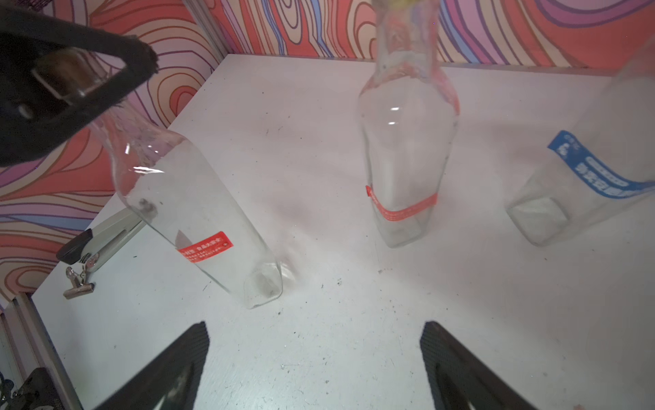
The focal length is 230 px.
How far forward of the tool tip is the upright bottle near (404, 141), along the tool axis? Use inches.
Around 3.5 inches forward.
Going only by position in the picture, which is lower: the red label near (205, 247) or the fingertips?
The fingertips are lower in the picture.
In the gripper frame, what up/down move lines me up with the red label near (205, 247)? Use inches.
For the arm to point straight at the red label near (205, 247), its up/down shift in the end effector's frame is 1.4 inches down.
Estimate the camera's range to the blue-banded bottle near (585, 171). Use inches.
It's 6.5 inches away.
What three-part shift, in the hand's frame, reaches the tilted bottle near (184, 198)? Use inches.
To get to the tilted bottle near (184, 198): 4.0 inches to the left, 0.5 inches up and 3.8 inches forward.
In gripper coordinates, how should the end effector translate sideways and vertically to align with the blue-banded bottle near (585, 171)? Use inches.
To line the gripper up with the blue-banded bottle near (585, 171) in its own frame, it should move 7.6 inches to the right and 1.3 inches up.
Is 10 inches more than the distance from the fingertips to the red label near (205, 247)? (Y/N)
Y.
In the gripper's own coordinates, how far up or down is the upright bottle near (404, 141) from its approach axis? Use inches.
2.2 inches up relative to the gripper axis.
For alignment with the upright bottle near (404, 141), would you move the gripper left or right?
Right, I think.
